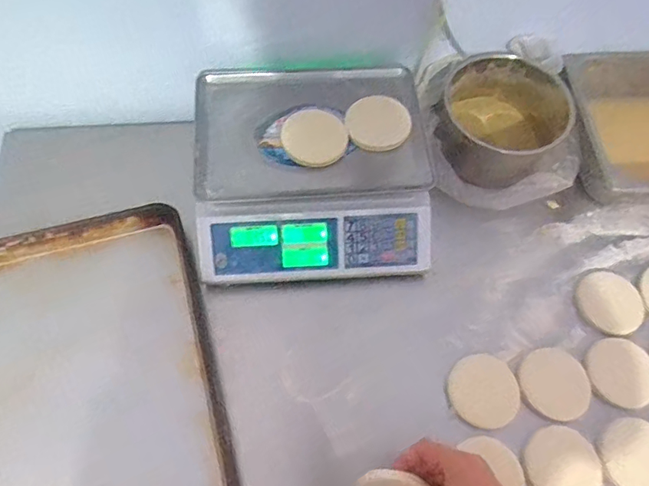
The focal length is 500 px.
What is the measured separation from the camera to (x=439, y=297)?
0.745 m

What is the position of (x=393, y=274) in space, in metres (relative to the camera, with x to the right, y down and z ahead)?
(0.102, 0.047, 0.734)

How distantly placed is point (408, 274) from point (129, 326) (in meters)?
0.408

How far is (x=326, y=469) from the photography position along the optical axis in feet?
2.231

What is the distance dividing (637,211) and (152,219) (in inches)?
30.44

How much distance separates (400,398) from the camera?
2.275ft

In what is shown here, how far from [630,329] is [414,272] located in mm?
321

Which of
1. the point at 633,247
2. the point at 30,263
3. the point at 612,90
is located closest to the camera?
the point at 30,263

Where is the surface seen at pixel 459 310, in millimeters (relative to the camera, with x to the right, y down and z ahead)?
(200, 101, 742)

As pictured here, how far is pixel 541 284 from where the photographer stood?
761 millimetres

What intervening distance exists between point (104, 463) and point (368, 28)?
71.8cm

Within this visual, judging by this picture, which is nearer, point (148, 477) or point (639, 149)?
point (148, 477)

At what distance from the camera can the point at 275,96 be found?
76.5cm

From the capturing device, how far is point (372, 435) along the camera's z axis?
0.688m

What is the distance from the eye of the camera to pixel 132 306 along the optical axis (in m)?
0.717

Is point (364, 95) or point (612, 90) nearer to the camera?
point (364, 95)

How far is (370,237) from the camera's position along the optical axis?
71.4 cm

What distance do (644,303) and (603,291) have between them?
0.058 m

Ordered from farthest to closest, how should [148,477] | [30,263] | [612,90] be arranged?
[612,90], [30,263], [148,477]

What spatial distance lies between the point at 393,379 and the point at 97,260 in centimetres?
46.0

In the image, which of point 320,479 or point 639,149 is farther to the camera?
point 639,149

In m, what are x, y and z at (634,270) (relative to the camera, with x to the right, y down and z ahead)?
(0.468, 0.042, 0.754)

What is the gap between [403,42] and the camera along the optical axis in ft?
2.480
